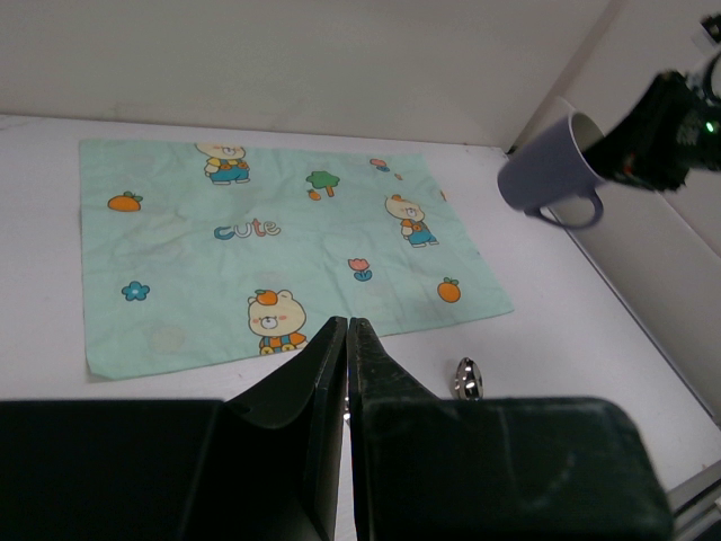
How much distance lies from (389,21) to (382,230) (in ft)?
1.024

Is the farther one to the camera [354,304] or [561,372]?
[561,372]

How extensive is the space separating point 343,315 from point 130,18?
17.49 inches

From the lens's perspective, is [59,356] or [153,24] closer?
[59,356]

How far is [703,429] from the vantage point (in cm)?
65.7

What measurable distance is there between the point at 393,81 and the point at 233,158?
0.992 ft

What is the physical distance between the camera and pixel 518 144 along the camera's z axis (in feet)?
3.347

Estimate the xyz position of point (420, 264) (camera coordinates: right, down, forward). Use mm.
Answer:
(85, -19, 656)

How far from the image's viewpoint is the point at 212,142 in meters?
0.664

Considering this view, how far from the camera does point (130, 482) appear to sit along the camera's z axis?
0.100 feet

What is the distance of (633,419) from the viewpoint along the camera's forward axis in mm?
619

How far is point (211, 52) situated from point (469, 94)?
470mm

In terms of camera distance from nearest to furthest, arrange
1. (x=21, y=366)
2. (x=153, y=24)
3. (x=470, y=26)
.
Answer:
(x=21, y=366) → (x=153, y=24) → (x=470, y=26)

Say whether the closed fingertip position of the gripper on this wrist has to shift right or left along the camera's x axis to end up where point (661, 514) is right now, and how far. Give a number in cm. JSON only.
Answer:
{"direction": "right", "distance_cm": 2.6}

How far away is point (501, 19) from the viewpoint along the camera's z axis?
722 millimetres

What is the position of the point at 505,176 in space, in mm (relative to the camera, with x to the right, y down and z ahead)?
(160, -114, 497)

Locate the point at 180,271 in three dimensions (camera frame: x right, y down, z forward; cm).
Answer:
(-21.2, -0.7, 50.9)

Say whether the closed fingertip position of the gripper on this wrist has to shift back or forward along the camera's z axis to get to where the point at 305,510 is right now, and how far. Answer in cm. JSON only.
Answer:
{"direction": "back", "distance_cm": 7.8}

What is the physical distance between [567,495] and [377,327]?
53.2 centimetres

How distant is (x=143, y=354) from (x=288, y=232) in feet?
0.807

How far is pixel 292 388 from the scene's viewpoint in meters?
0.086

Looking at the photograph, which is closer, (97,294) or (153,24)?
(97,294)

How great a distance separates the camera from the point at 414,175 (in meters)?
0.796

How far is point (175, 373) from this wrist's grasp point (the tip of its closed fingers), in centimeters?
35.1

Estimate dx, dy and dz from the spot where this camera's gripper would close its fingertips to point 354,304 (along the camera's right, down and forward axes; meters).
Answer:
(-0.006, 0.019, 0.418)

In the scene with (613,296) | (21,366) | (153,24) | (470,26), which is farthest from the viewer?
(613,296)

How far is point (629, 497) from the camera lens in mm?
30
